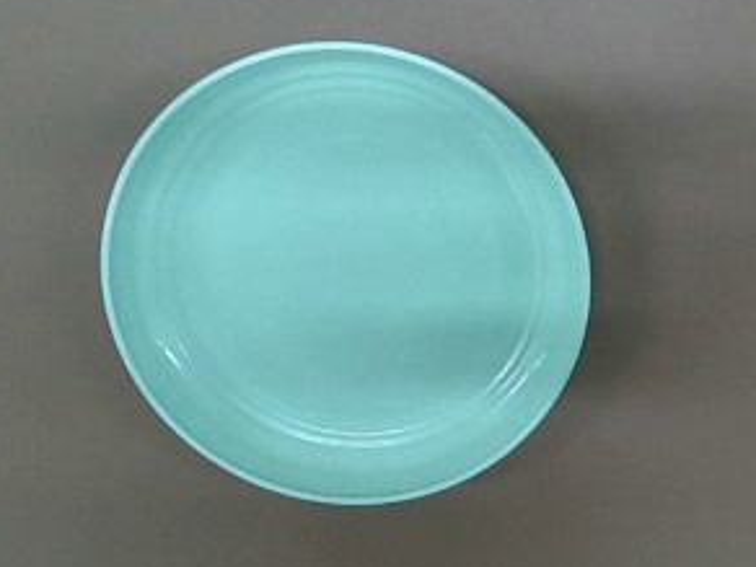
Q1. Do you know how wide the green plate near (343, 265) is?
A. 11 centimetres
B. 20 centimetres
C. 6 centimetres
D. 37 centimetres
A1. B.

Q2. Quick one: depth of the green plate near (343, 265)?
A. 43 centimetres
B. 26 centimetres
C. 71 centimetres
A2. A.

